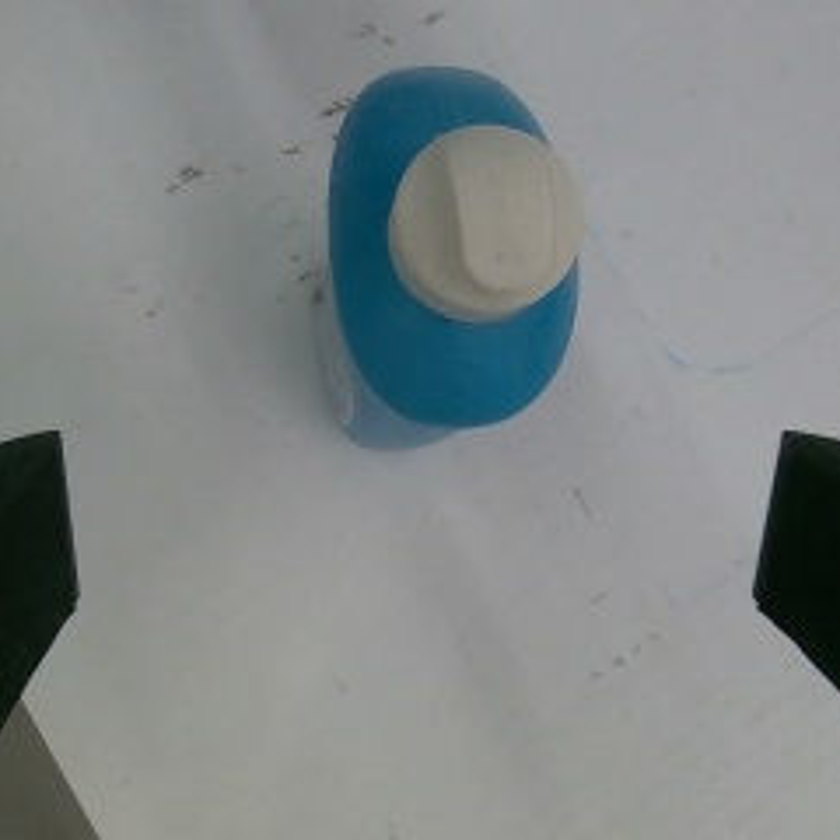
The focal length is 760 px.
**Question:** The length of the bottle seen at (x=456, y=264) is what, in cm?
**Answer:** 7.9 centimetres

